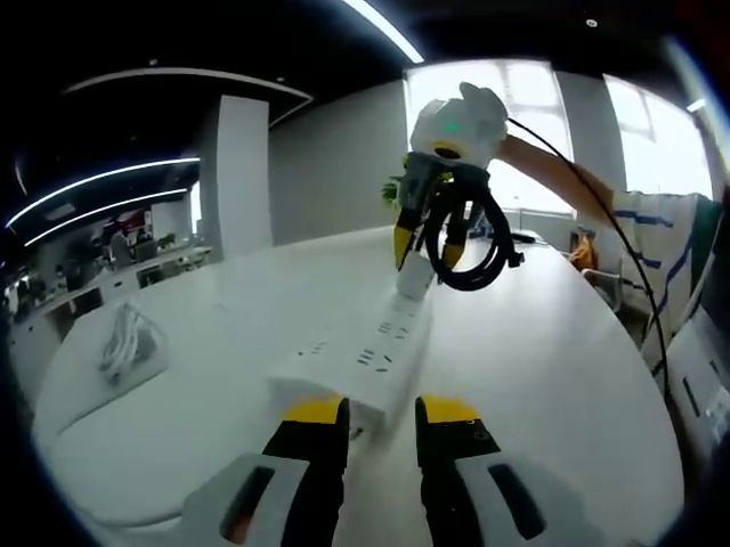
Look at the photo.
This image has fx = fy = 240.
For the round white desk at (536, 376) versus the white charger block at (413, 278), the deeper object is the white charger block.
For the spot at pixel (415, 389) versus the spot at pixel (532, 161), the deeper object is the spot at pixel (532, 161).
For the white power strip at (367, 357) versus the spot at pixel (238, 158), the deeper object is the spot at pixel (238, 158).
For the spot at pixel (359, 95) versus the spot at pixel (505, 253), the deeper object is the spot at pixel (359, 95).
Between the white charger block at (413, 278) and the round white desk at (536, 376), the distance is 16.3 cm.
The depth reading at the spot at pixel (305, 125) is 260.8 cm.
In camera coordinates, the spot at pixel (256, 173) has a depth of 248.1 cm.
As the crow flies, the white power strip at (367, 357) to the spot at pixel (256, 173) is 308.4 cm.
